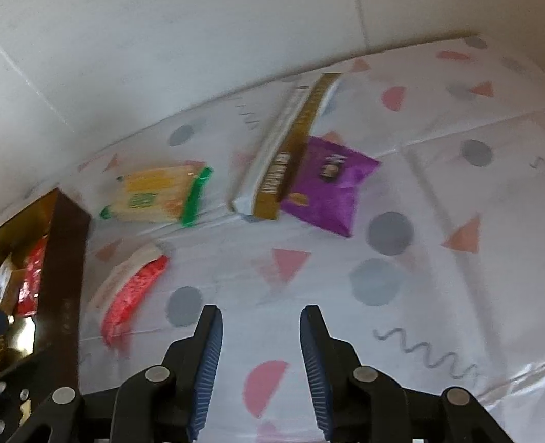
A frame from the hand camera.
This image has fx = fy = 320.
1. Would the spot at (x=119, y=397) be farther from the viewpoint than the spot at (x=505, y=153)? (yes/no)
no
2. Would the spot at (x=305, y=424) be farther from the viewpoint than the spot at (x=183, y=269)? (yes/no)
no
3. Would the spot at (x=156, y=352) be farther from the viewpoint than the spot at (x=519, y=309)? (yes/no)
yes
4. How far is the spot at (x=3, y=274) from where the picture was taken in centimetres?
28.4 centimeters
